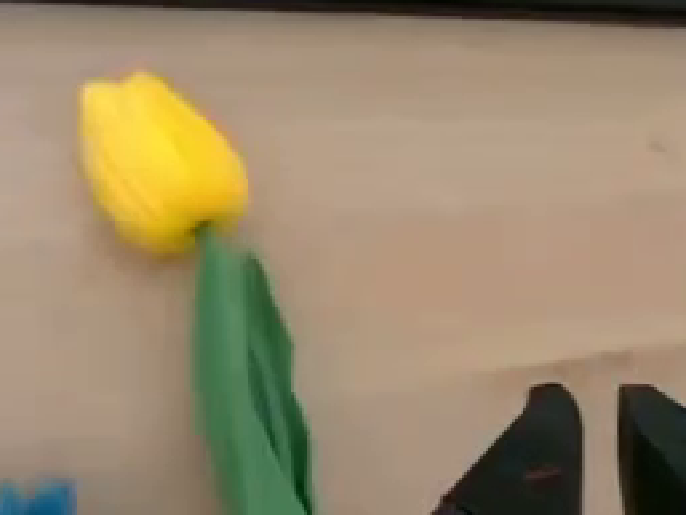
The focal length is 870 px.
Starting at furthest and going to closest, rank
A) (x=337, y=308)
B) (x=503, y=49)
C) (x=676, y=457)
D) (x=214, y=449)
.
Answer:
(x=503, y=49)
(x=337, y=308)
(x=214, y=449)
(x=676, y=457)

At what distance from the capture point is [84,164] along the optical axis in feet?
0.766

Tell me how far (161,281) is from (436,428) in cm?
8.2

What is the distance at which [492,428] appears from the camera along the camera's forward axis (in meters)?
0.241

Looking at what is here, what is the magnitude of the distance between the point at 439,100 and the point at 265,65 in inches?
2.05

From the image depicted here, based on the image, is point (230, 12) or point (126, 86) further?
point (230, 12)

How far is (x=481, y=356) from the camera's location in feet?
0.810

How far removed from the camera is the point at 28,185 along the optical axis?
23.4 cm

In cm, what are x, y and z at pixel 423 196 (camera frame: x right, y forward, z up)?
(2.4, 25.7, 1.8)

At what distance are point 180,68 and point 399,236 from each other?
7.5 centimetres

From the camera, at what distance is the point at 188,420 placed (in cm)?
22.6

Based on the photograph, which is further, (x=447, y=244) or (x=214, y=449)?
(x=447, y=244)

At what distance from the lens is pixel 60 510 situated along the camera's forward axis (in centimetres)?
20.8

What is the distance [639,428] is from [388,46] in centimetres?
20.0

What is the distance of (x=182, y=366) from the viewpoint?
0.230m

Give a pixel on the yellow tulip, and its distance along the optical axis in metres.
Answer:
(161, 161), 0.220 metres

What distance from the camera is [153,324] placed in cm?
23.1

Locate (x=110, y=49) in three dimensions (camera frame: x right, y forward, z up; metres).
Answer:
(-0.060, 0.249, 0.055)
